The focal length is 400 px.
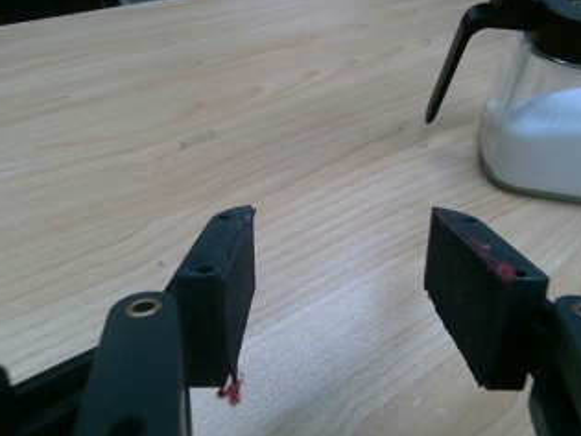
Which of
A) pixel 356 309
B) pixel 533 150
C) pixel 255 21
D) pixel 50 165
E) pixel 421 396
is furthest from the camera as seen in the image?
pixel 255 21

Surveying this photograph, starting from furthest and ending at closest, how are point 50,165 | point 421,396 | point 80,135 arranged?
point 80,135
point 50,165
point 421,396

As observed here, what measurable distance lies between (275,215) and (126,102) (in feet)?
0.48

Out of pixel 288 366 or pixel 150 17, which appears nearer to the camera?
pixel 288 366

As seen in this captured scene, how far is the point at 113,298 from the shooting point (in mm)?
155

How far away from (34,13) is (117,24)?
1.13 metres

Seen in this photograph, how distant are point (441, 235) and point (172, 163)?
0.531 feet

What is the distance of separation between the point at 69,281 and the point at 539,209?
0.21 m

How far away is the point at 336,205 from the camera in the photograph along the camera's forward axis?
0.626ft

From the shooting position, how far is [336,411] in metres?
0.12

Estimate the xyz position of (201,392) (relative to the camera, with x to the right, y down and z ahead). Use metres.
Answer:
(-0.028, 0.055, 0.127)

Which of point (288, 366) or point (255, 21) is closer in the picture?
point (288, 366)

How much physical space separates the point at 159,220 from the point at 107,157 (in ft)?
0.21

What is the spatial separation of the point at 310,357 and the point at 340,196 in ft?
0.28

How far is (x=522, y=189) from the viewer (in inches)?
7.57

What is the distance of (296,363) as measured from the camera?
0.442 feet

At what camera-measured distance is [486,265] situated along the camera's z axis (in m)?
0.07

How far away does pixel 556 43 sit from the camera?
148 millimetres

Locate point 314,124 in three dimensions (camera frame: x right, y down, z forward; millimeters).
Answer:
(15, -57, 243)

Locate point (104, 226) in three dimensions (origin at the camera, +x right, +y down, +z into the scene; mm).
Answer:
(-85, 4, 183)

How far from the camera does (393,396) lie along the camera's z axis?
0.13 meters

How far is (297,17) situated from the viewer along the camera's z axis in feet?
1.25

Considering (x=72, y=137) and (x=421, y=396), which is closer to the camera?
(x=421, y=396)
